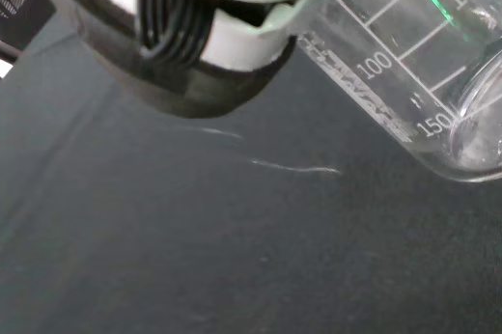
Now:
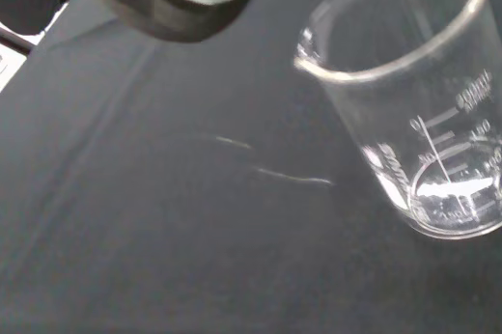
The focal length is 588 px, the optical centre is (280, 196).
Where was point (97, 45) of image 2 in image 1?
[82, 47]
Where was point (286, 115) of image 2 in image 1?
[284, 98]
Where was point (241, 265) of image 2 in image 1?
[226, 277]
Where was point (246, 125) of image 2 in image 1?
[238, 114]
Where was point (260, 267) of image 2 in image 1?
[248, 279]
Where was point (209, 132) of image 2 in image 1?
[196, 125]
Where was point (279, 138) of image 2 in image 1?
[275, 125]
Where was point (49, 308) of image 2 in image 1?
out of view
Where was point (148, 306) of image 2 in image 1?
[111, 331]
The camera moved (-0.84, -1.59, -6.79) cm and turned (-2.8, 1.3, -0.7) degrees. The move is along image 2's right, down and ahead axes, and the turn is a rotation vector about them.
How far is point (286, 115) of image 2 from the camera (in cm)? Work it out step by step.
Same point in image 1: (284, 98)
Lens distortion: small
Without the rotation = (284, 98) rotated by (2.8, -1.3, 0.7) degrees = (272, 68)
Disparity in y = 68 - 115 = -47 px
Pixels from centre = 68 - 196 = -128 px
Depth = (focal length * move down - pixels from centre * move ahead) / disparity = (588 * (-1.59) - (-128) * (-6.79)) / (-47) = (-934.92 - 869.12) / (-47) = -1804.04 / (-47) = 38.4 cm
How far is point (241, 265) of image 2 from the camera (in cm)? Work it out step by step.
Same point in image 1: (226, 277)
Lens distortion: small
Without the rotation = (226, 277) rotated by (2.8, -1.3, 0.7) degrees = (212, 247)
Disparity in x = 212 - 241 = -29 px
Pixels from centre = 212 - 280 = -68 px
Depth = (focal length * move right - pixels from centre * move ahead) / disparity = (588 * (-0.84) - (-68) * (-6.79)) / (-29) = (-493.92 - 461.72) / (-29) = -955.64 / (-29) = 33.0 cm
